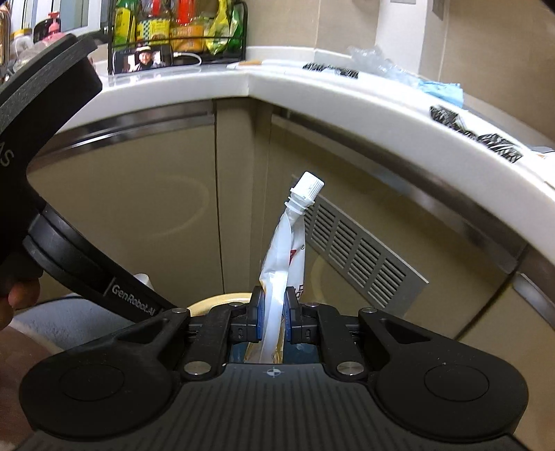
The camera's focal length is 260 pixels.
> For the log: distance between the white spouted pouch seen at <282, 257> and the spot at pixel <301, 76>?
About 24.6 centimetres.
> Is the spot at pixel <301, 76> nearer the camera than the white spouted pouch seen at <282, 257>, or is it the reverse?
The white spouted pouch seen at <282, 257>.
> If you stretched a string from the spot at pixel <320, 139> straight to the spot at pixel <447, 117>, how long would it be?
About 16.8 centimetres.
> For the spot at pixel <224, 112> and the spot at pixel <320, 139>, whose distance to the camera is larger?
The spot at pixel <224, 112>.
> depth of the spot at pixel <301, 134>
About 33.0 centimetres.
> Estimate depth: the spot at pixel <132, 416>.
About 3.6 centimetres.
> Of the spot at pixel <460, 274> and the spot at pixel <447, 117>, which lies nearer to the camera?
The spot at pixel <447, 117>.
